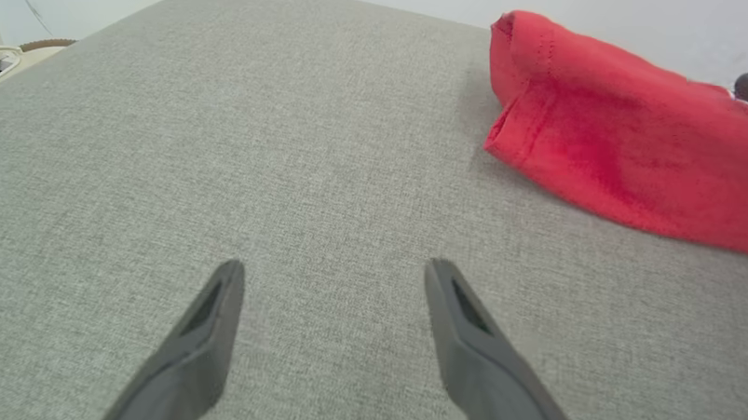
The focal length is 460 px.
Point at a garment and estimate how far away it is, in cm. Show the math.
Location: (627, 149)
Edge pixels: (676, 238), (732, 96)
Size in the image = sqrt((732 - 676)^2 + (238 - 96)^2) = 153 px
Actual size ≈ 6.7 cm
Depth = focal length * actual size / size in the image = 460 * 6.7 / 153 = 20.1 cm
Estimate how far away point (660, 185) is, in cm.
19.8
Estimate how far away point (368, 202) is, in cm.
20.8
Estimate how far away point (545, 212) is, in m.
0.209
